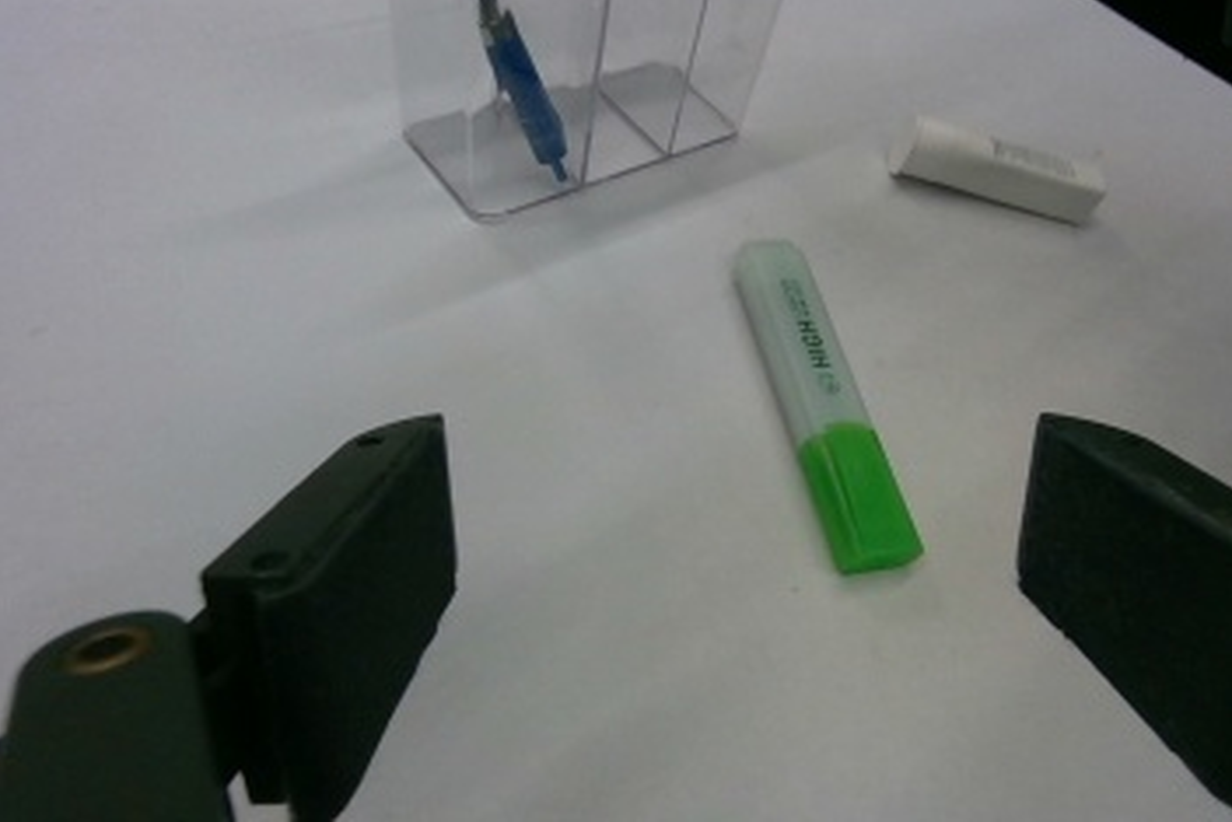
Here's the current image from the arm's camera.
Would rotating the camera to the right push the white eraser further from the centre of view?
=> No.
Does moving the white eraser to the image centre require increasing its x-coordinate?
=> No.
